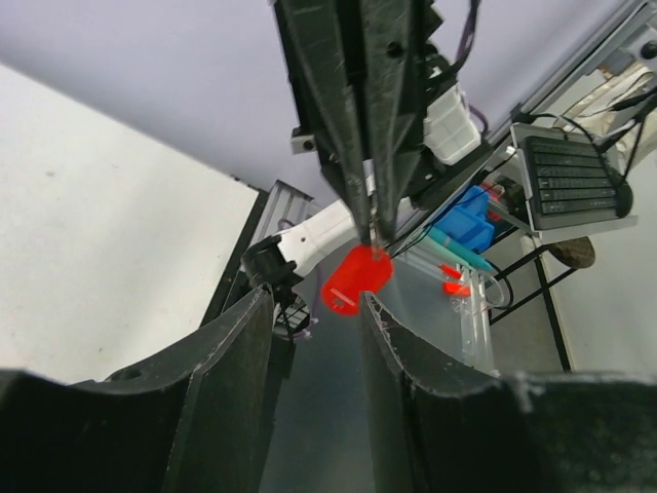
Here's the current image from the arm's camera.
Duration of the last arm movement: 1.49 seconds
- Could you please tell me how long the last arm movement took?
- The last arm movement took 1.49 seconds.
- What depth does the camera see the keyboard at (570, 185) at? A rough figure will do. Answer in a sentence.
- I'd say 67 cm.
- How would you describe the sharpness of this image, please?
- Somewhat soft and grainy.
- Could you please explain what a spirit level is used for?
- A spirit level is used to check whether a surface is perfectly horizontal or vertical.
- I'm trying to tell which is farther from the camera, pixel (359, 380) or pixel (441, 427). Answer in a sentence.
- I think pixel (359, 380).
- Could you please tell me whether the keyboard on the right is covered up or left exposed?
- The keyboard is exposed, with its dark keys in view.
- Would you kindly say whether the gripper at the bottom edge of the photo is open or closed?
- The gripper is open, with a gap between its two fingers.
